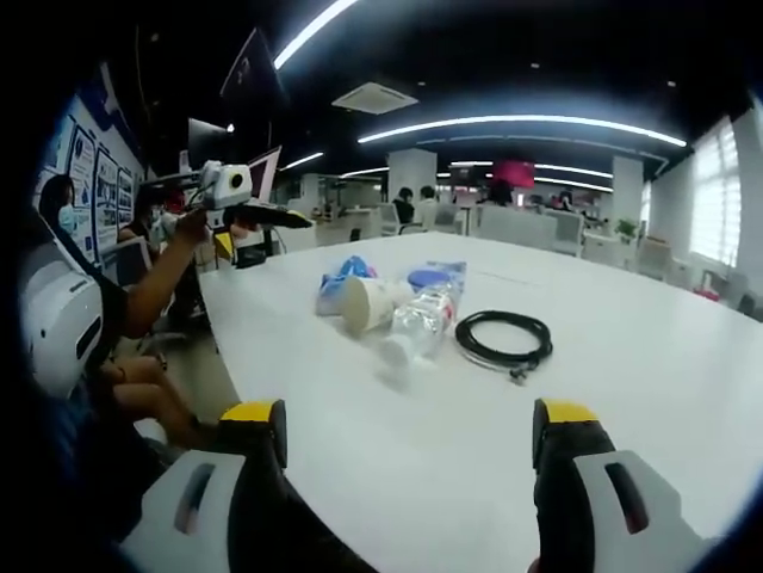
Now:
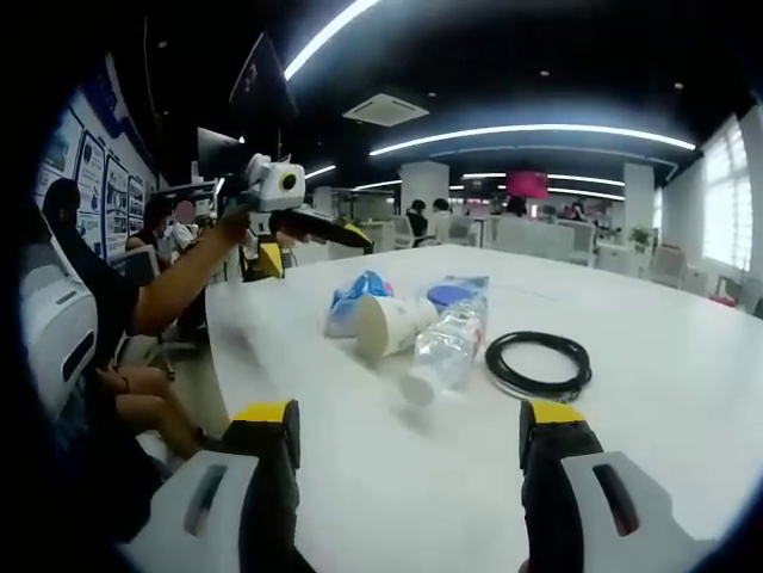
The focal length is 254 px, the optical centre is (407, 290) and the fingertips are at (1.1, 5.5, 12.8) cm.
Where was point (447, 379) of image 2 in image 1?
[419, 347]
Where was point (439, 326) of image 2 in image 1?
[413, 302]
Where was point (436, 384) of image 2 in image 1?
[410, 351]
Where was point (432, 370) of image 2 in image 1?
[406, 339]
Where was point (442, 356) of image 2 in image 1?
[415, 328]
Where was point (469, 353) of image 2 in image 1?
[439, 327]
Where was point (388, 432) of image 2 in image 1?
[368, 392]
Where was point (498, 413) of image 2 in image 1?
[464, 378]
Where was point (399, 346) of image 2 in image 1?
[379, 321]
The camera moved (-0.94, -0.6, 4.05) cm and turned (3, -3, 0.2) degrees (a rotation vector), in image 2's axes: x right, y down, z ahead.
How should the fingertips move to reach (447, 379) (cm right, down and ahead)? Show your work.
Same point in image 1: (419, 347)
Lens distortion: too large to triangulate
Depth by eye ~ 20.8 cm
Right of the camera ~ 3.4 cm
Down from the camera ~ 7.6 cm
Offset = (right, down, depth) - fingertips = (3.4, 7.6, 20.8) - (1.1, 5.5, 12.8) = (2.3, 2.1, 8.0) cm
Between the fingers? no
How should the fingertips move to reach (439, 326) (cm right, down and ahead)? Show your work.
Same point in image 1: (413, 302)
Lens distortion: small
Without the rotation = (413, 302) rotated by (-3, 3, -0.2) degrees = (426, 315)
Disparity in x = 426 - 439 = -13 px
Pixels from centre = 426 - 407 = 19 px
Depth = (focal length * move right - pixels from centre * move ahead) / disparity = (254 * (-0.94) - 19 * 4.05) / (-13) = (-238.76 - 76.95) / (-13) = -315.71 / (-13) = 24.3 cm
Right of the camera = (x - centre x) * depth / focal length = (439 - 407) * 24.3 / 254 = 3.1 cm
Down from the camera = (y - centre y) * depth / focal length = (326 - 290) * 24.3 / 254 = 3.4 cm
Offset = (right, down, depth) - fingertips = (3.1, 3.4, 24.3) - (1.1, 5.5, 12.8) = (2.0, -2.1, 11.5) cm
Between the fingers? no
